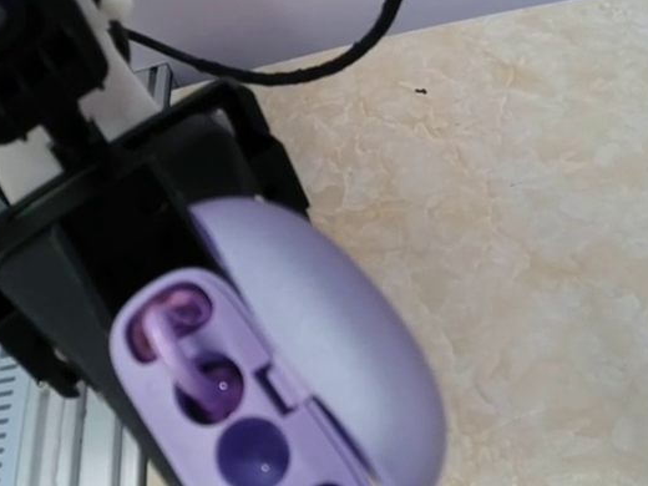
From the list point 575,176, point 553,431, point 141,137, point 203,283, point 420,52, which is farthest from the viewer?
point 420,52

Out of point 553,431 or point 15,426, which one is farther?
point 15,426

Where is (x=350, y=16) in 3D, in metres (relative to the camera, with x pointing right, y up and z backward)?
(0.028, 0.225, -0.614)

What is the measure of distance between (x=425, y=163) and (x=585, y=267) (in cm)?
14.2

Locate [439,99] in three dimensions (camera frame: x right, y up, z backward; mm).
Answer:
(95, 118, -511)

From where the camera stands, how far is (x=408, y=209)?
448mm

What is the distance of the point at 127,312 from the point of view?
11.6 cm

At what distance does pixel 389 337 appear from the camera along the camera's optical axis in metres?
0.091

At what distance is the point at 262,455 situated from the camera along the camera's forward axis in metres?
0.107

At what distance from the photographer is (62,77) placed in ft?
0.431

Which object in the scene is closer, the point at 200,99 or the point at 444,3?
the point at 200,99

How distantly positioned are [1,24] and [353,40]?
0.553 m

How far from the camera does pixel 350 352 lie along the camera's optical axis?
0.287ft

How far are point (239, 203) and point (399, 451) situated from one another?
4.6 centimetres

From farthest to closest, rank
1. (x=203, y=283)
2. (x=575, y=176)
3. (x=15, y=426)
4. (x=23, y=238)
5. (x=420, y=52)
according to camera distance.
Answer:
1. (x=420, y=52)
2. (x=575, y=176)
3. (x=15, y=426)
4. (x=23, y=238)
5. (x=203, y=283)

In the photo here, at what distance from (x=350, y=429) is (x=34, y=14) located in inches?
4.00

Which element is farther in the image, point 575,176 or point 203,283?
point 575,176

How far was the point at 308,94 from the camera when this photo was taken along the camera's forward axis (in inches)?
21.61

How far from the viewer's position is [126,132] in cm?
17.7

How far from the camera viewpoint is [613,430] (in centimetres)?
32.5

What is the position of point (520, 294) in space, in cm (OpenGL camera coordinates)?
(12.3, -3.2, -38.9)

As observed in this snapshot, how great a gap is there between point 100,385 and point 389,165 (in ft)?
1.227
